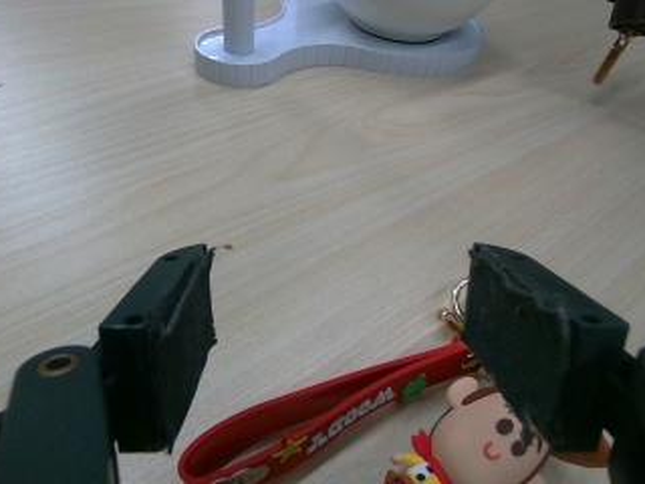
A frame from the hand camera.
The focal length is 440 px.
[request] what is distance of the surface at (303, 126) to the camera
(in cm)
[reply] 25.4 centimeters
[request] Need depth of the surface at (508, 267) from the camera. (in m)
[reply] 0.087 meters
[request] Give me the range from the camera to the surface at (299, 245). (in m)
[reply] 0.190 meters
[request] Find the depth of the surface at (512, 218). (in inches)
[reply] 8.8 inches
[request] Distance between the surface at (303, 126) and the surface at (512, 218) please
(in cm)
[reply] 12.4 centimeters
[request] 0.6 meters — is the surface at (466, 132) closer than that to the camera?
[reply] yes
